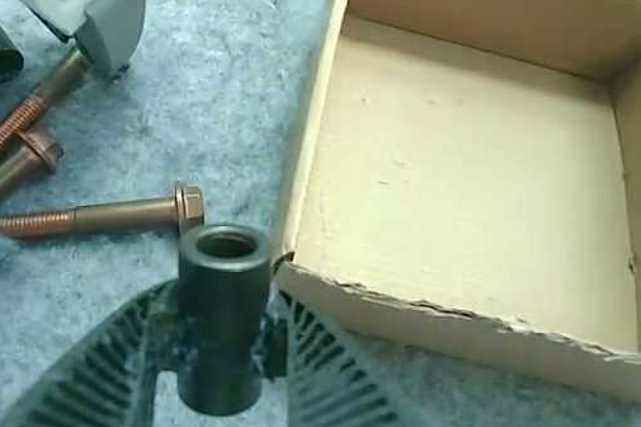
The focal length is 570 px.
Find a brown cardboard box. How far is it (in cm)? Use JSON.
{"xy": [462, 210], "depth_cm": 23.4}
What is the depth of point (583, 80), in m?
0.275
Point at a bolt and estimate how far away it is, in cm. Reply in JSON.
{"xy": [39, 153], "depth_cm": 20.5}
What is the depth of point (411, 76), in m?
0.263
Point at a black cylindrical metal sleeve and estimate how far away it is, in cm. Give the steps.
Pixel: (222, 289)
Endpoints: (215, 415), (227, 224)
Span in the image = √((227 - 215)² + (415 - 224)²) = 191 px
Physical span ≈ 3.9 cm
Depth = focal length · physical span / span in the image = 570 · 3.9 / 191 = 11.6 cm
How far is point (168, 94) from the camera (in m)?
0.241
